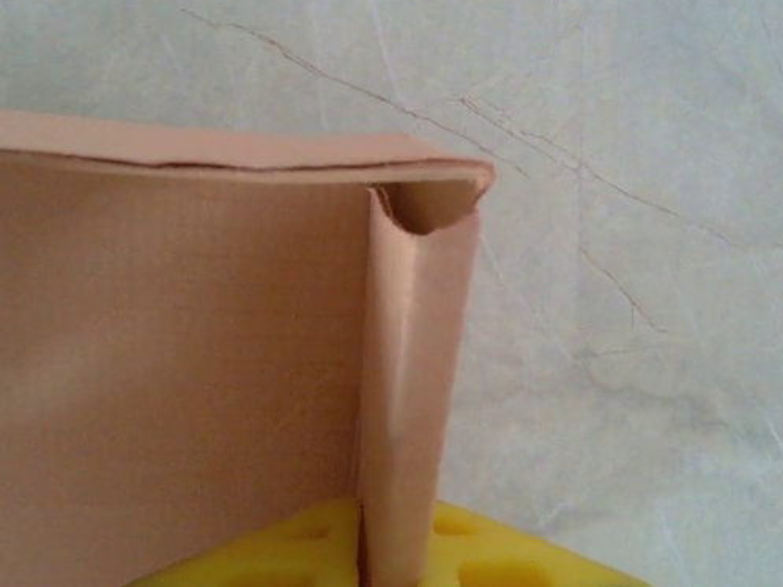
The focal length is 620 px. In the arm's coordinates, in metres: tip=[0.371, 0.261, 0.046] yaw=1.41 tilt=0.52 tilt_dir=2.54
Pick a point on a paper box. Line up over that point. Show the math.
Paper box: at (159, 340)
Going straight down, the gripper lands at: (356, 494)
Error right in the image ≈ -0.033 m
Error up in the image ≈ 0.028 m
Image right, in the arm's axes = (cos(yaw), sin(yaw)) = (cos(1.41), sin(1.41)) = (0.160, 0.987)
Image up, in the arm's axes = (-sin(yaw), cos(yaw)) = (-0.987, 0.160)
Move = error right × image right + error up × image up = -0.033 × (0.160, 0.987) + 0.028 × (-0.987, 0.160) = (-0.033, -0.028) m
Goal = tip + move = (0.371, 0.261) + (-0.033, -0.028) = (0.338, 0.233) m
Distance to move = √((-0.033)² + (-0.028)²) = 0.043 m
Lined up before moving (within 0.02 m)? 0.043 ≥ 0.02, so no
